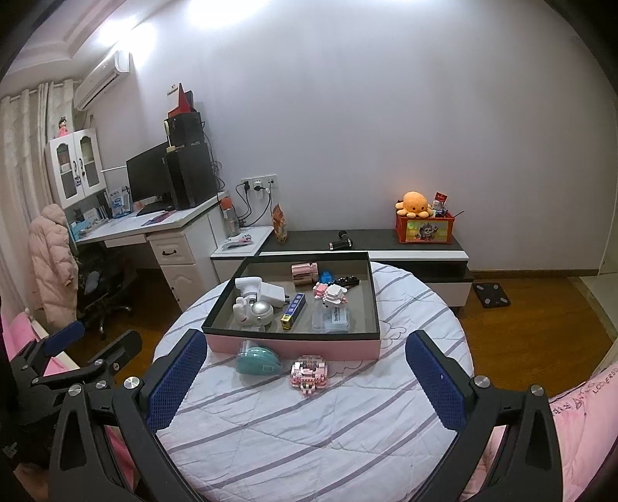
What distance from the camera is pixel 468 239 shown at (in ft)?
4.453

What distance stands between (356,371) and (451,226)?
1.175m

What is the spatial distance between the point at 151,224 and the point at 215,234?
0.415m

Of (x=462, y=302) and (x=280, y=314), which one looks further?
(x=462, y=302)

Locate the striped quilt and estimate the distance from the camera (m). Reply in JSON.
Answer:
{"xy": [309, 424], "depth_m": 0.253}

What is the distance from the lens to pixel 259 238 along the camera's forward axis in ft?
4.739

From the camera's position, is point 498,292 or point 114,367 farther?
point 498,292

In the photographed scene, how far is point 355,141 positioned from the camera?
1.217 meters

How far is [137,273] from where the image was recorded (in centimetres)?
221.2

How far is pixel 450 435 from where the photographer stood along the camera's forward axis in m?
0.196

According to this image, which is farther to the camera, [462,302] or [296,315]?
[462,302]

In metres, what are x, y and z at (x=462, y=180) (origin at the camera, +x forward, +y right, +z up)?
(1.180, 0.985, 0.526)

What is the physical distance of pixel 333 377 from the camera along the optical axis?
314 mm

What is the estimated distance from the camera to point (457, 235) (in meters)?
1.362

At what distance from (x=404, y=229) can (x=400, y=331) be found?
3.232 ft

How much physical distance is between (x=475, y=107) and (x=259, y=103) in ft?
4.366

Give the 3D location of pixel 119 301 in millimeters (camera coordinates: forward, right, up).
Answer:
(1712, -1717, -340)

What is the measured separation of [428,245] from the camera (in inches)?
47.69
